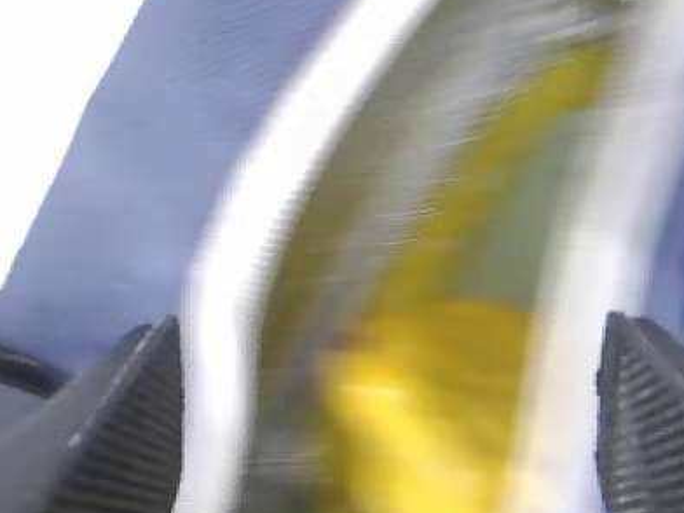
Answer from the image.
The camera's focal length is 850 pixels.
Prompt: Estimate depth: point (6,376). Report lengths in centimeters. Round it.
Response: Roughly 16 centimeters.

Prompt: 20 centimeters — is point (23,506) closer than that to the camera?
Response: Yes.

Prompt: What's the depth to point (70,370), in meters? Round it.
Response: Roughly 0.16 meters.

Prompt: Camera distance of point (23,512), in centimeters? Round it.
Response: Roughly 8 centimeters.

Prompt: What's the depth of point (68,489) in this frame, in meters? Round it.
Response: Roughly 0.09 meters.

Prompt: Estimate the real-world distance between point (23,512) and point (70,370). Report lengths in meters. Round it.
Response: Roughly 0.08 meters.

